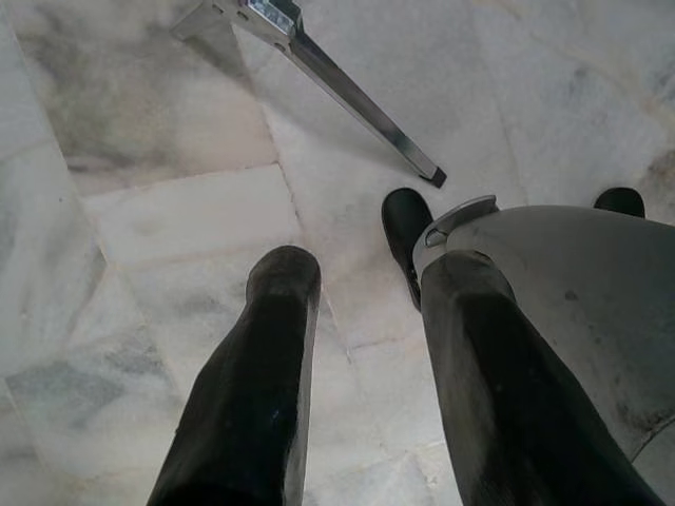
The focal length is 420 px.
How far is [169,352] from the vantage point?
24.03 inches

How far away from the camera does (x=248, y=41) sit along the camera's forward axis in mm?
545

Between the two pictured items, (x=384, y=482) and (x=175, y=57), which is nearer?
(x=175, y=57)

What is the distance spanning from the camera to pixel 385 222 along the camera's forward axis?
572 millimetres

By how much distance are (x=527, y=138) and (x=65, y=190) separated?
2.082ft

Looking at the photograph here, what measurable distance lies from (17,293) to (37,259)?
0.06 metres

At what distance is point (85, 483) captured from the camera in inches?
25.05

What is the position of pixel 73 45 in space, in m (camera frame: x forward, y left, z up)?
(0.553, 0.356, 0.281)

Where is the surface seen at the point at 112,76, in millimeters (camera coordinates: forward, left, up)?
(557, 305, 242)

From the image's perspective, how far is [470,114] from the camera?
1.827ft

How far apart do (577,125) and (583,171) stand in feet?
0.20

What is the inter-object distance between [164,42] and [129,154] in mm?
154

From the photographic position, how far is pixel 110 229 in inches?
23.13

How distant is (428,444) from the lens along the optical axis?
0.62 meters

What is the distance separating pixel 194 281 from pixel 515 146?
1.561 feet

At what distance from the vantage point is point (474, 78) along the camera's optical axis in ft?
1.81

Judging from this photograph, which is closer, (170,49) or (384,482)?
(170,49)

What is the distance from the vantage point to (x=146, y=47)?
550mm

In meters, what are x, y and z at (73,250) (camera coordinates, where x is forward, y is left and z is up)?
(0.593, 0.380, 0.010)

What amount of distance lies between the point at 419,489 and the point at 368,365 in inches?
8.25
